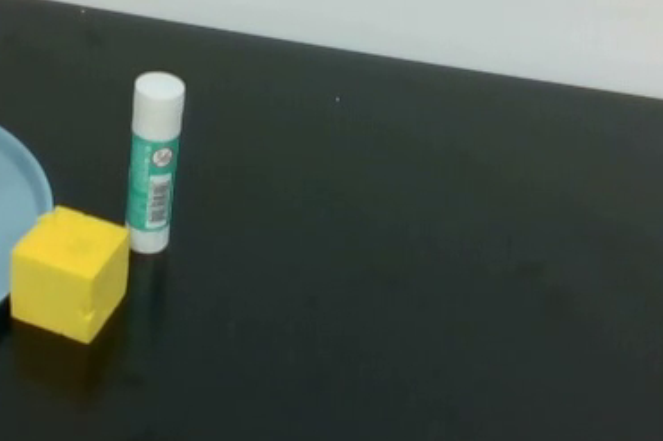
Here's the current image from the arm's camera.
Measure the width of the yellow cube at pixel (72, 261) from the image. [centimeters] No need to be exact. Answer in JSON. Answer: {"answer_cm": 4}
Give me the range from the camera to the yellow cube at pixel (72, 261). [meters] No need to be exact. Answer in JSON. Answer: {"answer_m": 0.36}
